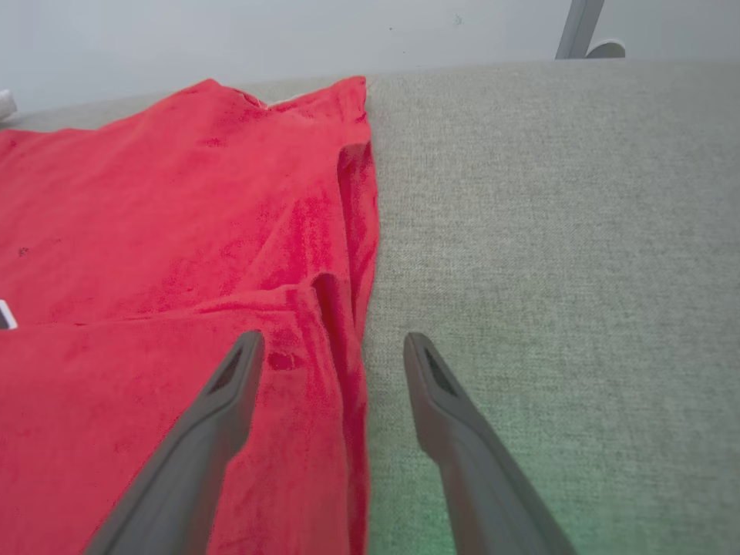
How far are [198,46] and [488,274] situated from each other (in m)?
0.413

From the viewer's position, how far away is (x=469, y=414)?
82 millimetres

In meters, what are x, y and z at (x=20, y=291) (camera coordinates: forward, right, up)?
(0.149, -0.154, -0.006)

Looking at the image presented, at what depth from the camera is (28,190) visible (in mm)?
186

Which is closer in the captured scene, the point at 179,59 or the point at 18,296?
the point at 18,296

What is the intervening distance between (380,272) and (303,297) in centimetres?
3.7

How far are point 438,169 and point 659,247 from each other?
0.299 ft

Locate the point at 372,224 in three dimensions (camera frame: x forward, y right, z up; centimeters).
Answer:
(15.7, 0.1, 2.2)

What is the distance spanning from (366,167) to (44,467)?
163 millimetres

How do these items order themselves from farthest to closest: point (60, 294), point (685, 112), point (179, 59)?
1. point (179, 59)
2. point (685, 112)
3. point (60, 294)

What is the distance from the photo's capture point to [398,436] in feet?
0.383

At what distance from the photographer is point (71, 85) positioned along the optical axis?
16.19 inches

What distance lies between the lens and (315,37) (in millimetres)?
386

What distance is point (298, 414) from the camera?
109mm

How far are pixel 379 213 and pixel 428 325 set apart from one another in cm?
5.7

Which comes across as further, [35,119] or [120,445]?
[35,119]

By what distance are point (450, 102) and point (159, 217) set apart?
167 mm

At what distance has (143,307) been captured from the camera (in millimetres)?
136

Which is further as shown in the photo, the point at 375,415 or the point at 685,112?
the point at 685,112

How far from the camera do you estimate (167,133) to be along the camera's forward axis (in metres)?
0.194

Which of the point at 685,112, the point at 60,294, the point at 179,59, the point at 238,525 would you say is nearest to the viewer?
the point at 238,525

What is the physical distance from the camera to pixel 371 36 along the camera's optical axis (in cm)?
38.7

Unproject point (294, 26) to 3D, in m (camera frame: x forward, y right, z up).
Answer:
(0.376, -0.076, 0.257)
